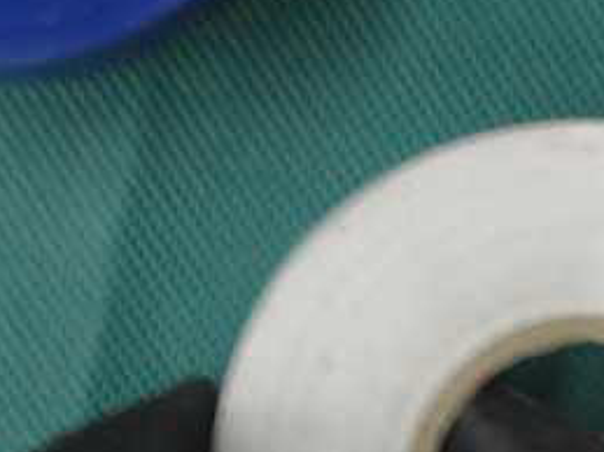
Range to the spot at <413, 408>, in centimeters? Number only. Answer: 15.2
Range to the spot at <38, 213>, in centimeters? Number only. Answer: 17.2
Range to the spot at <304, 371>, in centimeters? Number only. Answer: 15.1
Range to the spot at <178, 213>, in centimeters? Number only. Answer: 17.3
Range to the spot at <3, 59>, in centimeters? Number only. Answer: 15.4
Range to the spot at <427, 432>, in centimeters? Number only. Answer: 15.1
